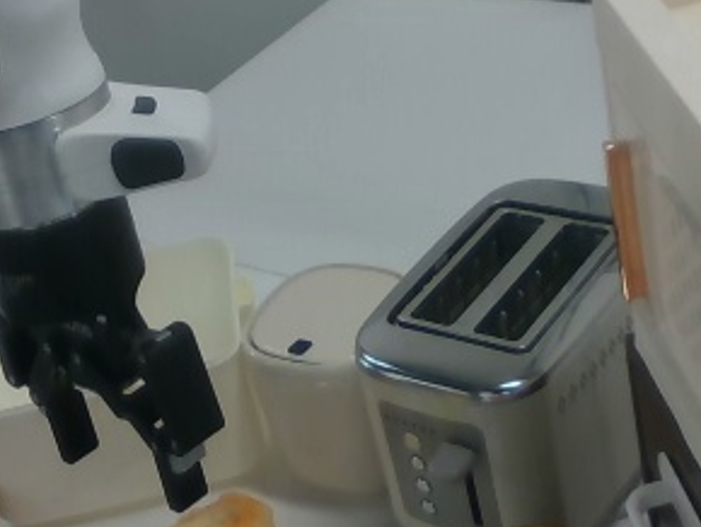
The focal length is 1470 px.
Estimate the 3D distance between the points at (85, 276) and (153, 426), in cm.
8.3
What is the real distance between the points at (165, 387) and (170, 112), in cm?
12.7
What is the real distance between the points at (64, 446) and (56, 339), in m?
0.085
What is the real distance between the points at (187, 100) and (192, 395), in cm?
13.8
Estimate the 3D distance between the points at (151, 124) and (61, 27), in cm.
5.7
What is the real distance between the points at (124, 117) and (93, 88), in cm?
1.9
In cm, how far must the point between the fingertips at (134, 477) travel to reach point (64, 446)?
4.6
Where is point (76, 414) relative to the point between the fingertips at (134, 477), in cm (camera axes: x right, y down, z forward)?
-3.4, -3.1, 2.0
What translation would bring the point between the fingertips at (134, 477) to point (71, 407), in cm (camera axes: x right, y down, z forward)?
-3.6, -3.5, 1.7
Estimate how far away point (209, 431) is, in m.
0.698
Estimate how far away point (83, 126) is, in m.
0.645
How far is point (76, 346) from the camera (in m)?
0.720
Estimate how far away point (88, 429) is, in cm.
79.7
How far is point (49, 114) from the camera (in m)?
0.639
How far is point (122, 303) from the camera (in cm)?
69.3
